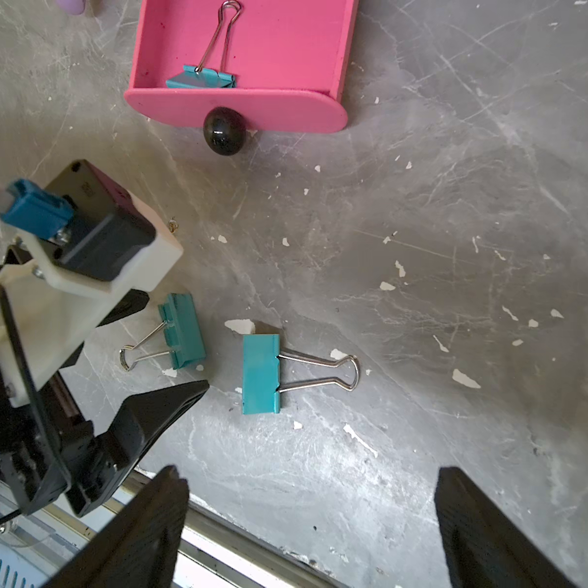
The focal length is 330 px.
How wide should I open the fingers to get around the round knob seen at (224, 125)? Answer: Approx. 3.1 centimetres.
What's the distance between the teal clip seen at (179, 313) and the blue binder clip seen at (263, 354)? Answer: Approx. 7.7 centimetres.
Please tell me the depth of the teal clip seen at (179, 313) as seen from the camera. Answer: Approx. 25.6 centimetres.
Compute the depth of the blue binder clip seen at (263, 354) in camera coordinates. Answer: Approx. 23.1 centimetres.
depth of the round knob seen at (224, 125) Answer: Approx. 23.5 centimetres.
